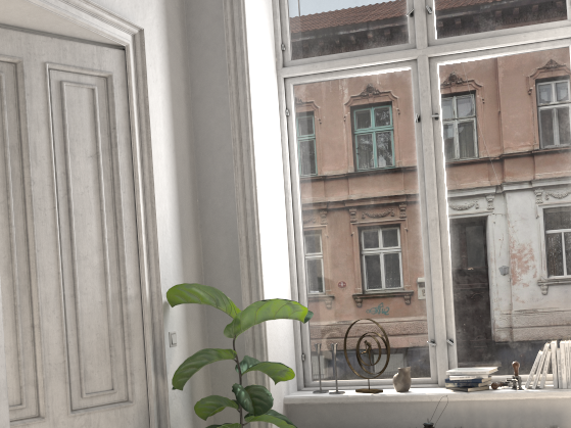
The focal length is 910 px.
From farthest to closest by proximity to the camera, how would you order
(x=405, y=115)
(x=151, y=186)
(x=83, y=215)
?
1. (x=405, y=115)
2. (x=151, y=186)
3. (x=83, y=215)

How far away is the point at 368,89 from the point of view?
213 inches

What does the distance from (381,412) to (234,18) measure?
2.36 metres

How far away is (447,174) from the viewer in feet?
17.2

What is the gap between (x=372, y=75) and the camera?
5.41 m

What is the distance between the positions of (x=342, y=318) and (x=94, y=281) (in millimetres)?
1684

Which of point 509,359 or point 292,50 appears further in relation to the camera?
point 292,50

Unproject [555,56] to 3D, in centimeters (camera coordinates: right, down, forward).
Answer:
(149, -87, 507)

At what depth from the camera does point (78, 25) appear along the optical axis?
4167mm

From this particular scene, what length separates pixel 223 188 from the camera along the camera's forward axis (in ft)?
16.9

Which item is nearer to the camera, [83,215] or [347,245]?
[83,215]

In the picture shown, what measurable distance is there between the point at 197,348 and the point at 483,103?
2.13 m

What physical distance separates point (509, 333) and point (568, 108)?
1.29 meters

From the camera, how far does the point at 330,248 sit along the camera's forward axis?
5446 millimetres

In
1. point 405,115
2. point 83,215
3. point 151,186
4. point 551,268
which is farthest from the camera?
point 405,115

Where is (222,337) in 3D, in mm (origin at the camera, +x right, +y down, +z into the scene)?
(-359, 700, 5100)

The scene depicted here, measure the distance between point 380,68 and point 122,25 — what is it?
1617mm

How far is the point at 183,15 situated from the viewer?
525 cm

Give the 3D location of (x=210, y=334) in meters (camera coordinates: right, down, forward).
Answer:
(-0.42, 0.69, 5.12)

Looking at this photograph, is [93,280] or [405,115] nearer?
[93,280]

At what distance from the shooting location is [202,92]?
5212 millimetres

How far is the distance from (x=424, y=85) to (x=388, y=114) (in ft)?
0.89

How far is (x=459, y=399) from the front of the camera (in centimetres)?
484
